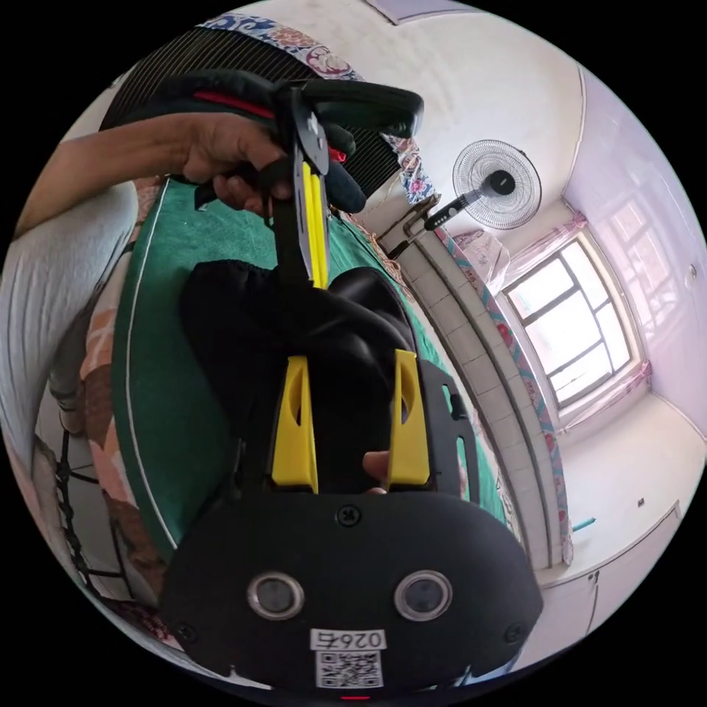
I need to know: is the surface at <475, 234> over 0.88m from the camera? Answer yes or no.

yes

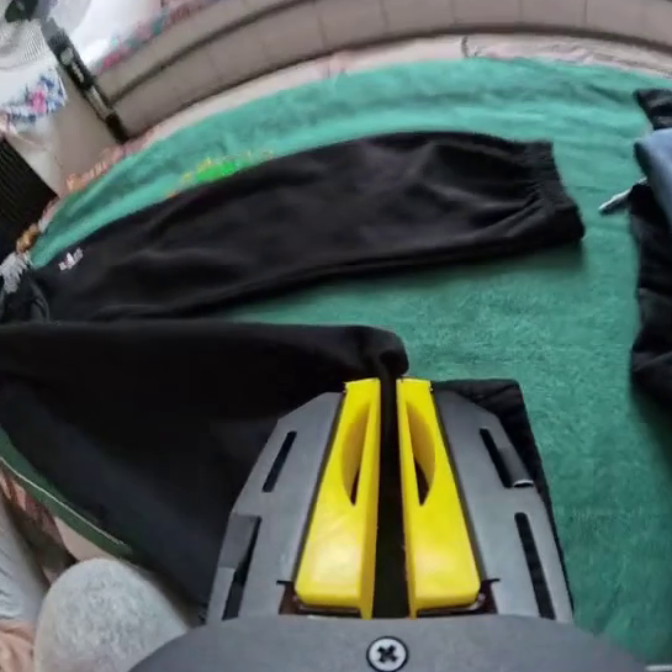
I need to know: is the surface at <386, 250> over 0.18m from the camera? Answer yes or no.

yes

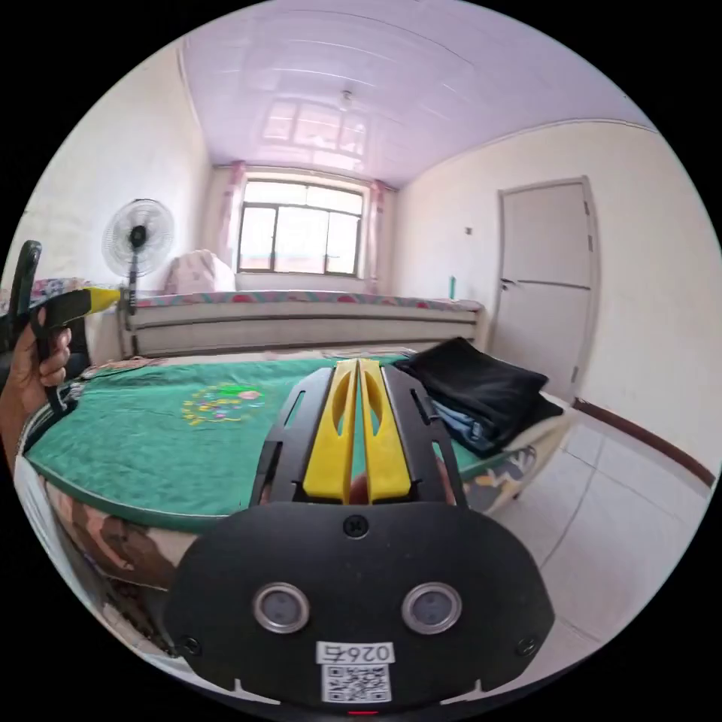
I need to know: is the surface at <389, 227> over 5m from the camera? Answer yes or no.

no

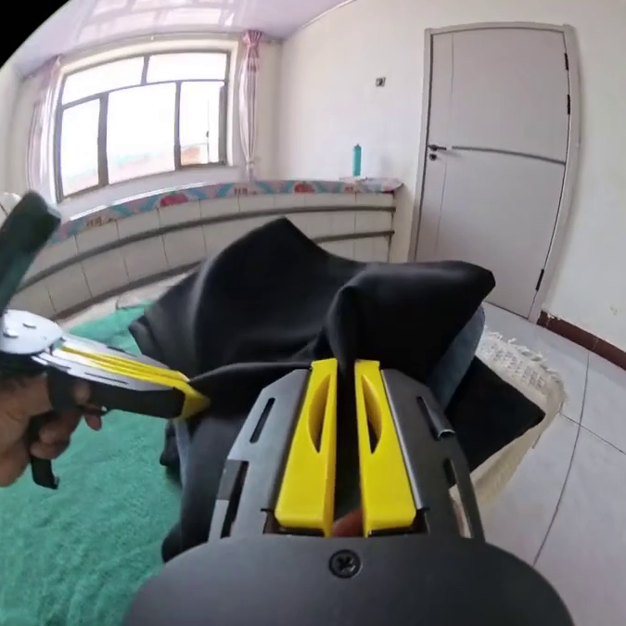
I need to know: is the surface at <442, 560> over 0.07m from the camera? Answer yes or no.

no

